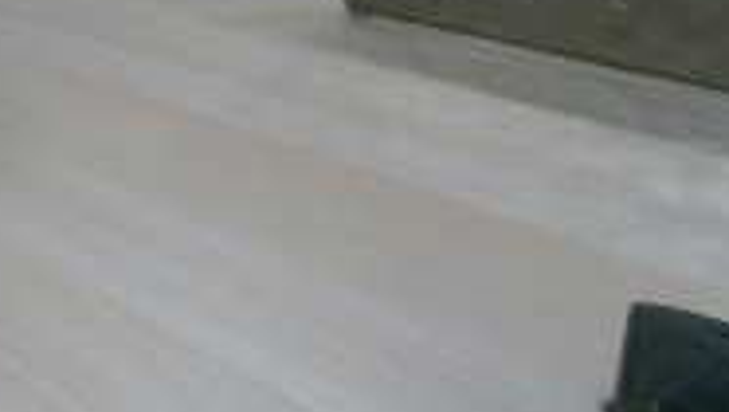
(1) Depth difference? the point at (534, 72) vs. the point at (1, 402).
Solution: 0.09 m
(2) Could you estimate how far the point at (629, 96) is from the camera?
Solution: 0.28 m
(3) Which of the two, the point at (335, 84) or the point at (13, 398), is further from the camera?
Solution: the point at (335, 84)
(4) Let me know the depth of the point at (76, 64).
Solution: 0.34 m
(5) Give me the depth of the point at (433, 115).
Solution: 0.28 m
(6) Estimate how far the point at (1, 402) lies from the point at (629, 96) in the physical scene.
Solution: 0.20 m
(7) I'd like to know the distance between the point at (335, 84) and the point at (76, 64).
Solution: 0.11 m
